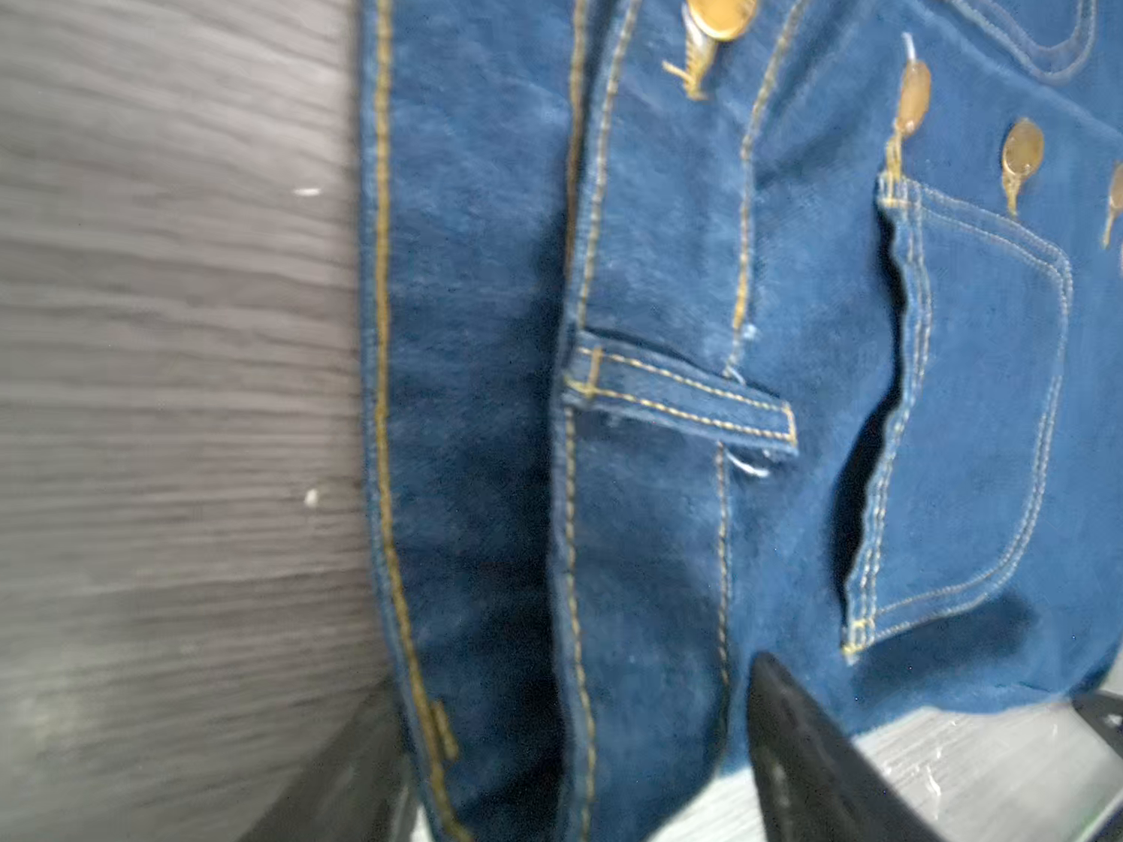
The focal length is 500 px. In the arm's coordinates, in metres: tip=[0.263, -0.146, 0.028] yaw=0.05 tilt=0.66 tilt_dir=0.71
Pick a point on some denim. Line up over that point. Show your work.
Denim: at (756, 393)
Going straight down, the gripper lands at: (576, 691)
Error right in the picture ~ 0.042 m
Error up in the picture ~ 0.050 m
Picture right, in the arm's axes = (cos(yaw), sin(yaw)) = (cos(0.05), sin(0.05)) = (0.999, 0.050)
Picture up, in the arm's axes = (-sin(yaw), cos(yaw)) = (-0.050, 0.999)
Move = error right * picture right + error up * picture up = 0.042 * (0.999, 0.050) + 0.050 * (-0.050, 0.999) = (0.039, 0.052) m
Goal = tip + move = (0.263, -0.146) + (0.039, 0.052) = (0.302, -0.094) m
Length of the move = sqrt(0.039**2 + 0.052**2) = 0.065 m
Lined up before moving (within 0.02 m)? 0.065 >= 0.02, so no
